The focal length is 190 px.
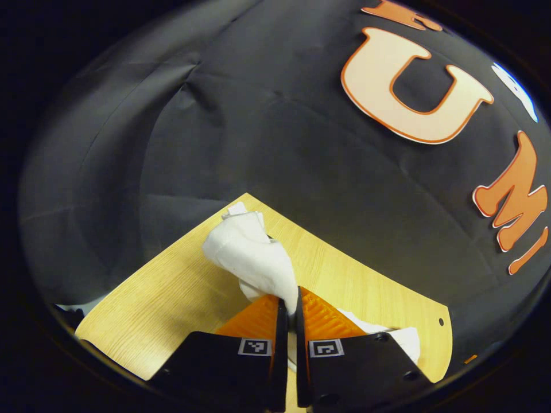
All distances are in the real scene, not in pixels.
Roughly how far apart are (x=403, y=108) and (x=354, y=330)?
38.9cm

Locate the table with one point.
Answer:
[177,292]

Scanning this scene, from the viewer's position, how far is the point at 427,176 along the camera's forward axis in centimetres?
30.2

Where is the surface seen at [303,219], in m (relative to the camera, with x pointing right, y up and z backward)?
(0.081, -0.045, -0.527)

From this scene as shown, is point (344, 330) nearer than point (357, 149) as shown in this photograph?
Yes

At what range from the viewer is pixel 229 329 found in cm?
8.0

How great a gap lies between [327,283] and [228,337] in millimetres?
450

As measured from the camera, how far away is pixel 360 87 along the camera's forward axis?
25.4 centimetres

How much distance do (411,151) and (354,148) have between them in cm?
12.8

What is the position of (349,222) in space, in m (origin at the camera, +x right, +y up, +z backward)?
(0.199, -0.048, -0.467)

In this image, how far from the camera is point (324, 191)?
0.453 m

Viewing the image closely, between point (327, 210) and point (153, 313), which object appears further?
point (327, 210)

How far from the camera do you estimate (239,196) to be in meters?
0.592

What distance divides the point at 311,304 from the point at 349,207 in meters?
0.379

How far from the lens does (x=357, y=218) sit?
0.450 m

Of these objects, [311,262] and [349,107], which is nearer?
[349,107]

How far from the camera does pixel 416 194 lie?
1.100ft

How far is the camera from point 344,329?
0.246 ft

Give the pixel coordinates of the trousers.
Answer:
(255, 261)
